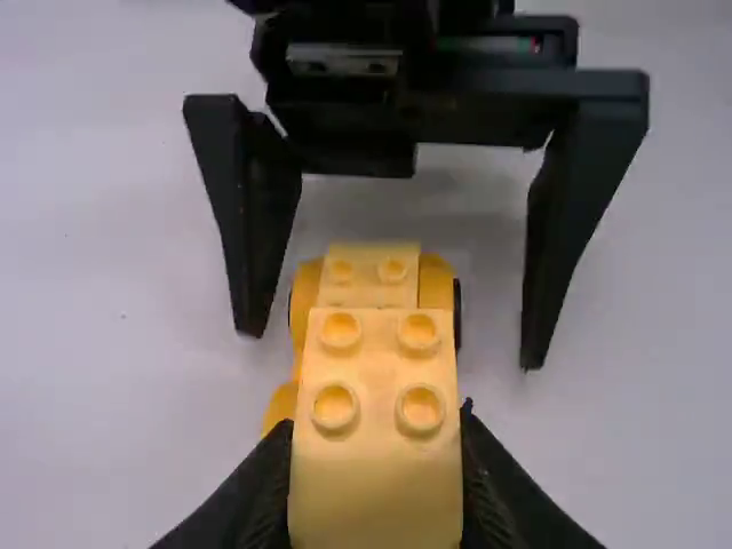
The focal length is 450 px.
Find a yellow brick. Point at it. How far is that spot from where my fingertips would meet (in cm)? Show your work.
Where the fingertips would meet: at (378, 441), depth ≈ 9.5 cm
Yellow brick: at (378, 466), depth ≈ 7.9 cm
Ahead = object depth - fingertip depth = 7.9 - 9.5 = -1.6 cm
Right of the fingertips ≈ 0.0 cm
Down from the fingertips ≈ -0.1 cm
Total distance = √(ahead² + right² + down²) = √((-1.6)² + 0.0² + (-0.1)²) = 1.6 cm
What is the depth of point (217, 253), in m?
0.207
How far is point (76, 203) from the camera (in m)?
0.234
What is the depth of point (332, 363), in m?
0.090
